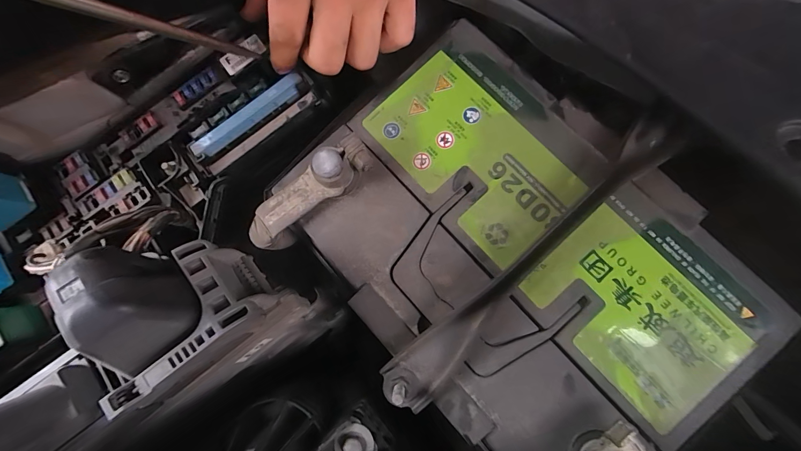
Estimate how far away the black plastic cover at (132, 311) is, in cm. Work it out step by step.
Edge pixels: (67, 344), (177, 263)
Physical span: about 5.2 cm
Apparent span = sqrt((177 - 67)^2 + (344 - 263)^2) = 137 px
Focal length: about 340 px
Distance = focal length * physical span / apparent span = 340 * 5.2 / 137 = 12.9 cm
